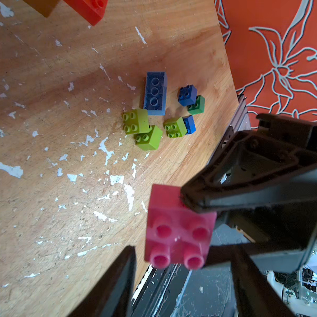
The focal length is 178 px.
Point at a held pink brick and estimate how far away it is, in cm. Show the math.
Position in the image: (178, 219)
Edges: (146, 225), (212, 232)
Size in the image = √((212 − 146)² + (232 − 225)²) = 66 px
True size ≈ 3.4 cm
Depth = focal length × true size ÷ size in the image = 178 × 3.4 ÷ 66 = 9.2 cm
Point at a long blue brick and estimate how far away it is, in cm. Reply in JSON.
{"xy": [155, 93], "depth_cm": 29.7}
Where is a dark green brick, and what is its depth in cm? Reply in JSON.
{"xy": [197, 104], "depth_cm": 38.7}
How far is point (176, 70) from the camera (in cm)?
37.3
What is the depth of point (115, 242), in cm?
24.8
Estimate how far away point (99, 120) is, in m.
0.235
